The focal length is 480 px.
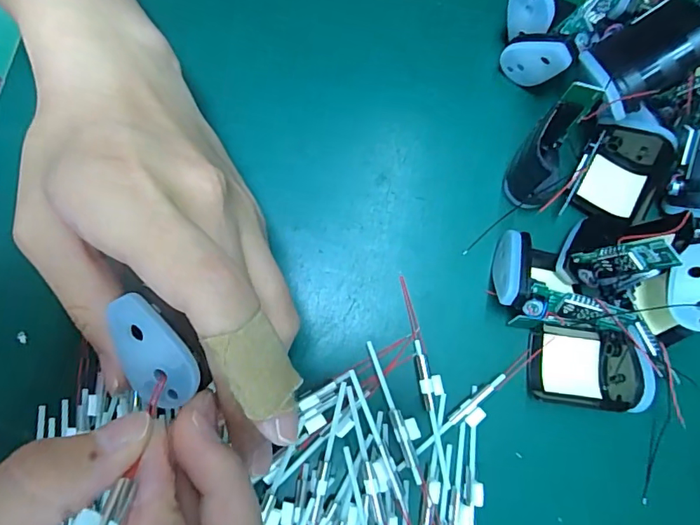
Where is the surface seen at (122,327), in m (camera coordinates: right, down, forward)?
(-0.066, 0.019, 0.141)

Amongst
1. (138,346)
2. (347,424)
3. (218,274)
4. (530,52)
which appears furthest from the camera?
(530,52)

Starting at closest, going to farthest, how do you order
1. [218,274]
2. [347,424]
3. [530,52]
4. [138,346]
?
[218,274] < [138,346] < [347,424] < [530,52]

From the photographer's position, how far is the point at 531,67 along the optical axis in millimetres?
226

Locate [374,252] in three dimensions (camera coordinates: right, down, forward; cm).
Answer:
(1.1, -0.5, 22.3)

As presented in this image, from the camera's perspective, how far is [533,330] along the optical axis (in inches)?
8.42

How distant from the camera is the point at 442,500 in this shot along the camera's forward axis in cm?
19.5

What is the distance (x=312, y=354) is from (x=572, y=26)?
18.3 centimetres

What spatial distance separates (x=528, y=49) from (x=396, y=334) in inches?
5.59

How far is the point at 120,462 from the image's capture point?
0.382 feet

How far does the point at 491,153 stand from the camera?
235mm

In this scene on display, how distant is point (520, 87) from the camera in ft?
0.784

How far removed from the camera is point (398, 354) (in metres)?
0.212

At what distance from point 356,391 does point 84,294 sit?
111 millimetres

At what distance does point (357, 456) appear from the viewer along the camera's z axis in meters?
0.199

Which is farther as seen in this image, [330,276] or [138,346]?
[330,276]

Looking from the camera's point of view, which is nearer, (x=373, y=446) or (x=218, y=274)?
(x=218, y=274)

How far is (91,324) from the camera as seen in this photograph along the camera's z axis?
0.145m

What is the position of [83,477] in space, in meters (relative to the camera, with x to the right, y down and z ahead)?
(-0.061, 0.049, 0.111)

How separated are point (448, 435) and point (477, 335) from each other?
0.147ft

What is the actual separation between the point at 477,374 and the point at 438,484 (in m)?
0.048

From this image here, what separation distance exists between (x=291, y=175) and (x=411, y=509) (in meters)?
0.161

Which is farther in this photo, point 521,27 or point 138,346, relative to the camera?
point 521,27
